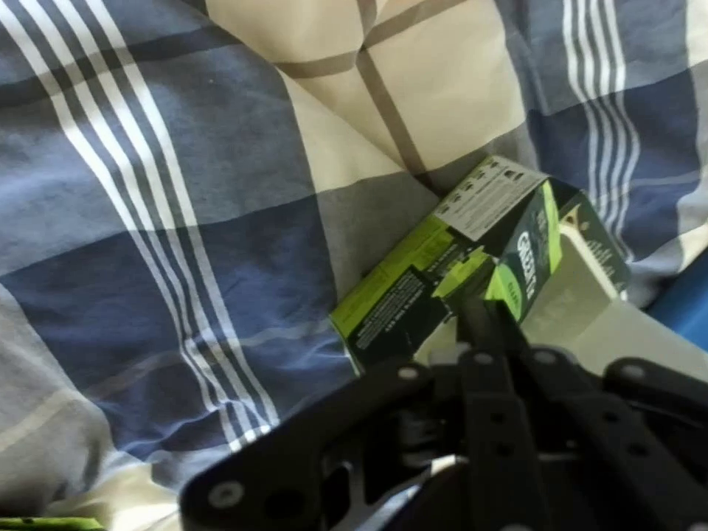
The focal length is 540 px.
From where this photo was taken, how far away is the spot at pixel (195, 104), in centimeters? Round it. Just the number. 25
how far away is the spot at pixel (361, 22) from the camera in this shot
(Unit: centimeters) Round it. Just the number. 27
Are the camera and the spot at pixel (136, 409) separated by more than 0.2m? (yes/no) Yes
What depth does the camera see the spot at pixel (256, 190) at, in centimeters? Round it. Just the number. 27
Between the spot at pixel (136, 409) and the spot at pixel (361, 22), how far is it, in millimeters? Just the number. 241
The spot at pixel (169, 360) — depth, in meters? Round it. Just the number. 0.30
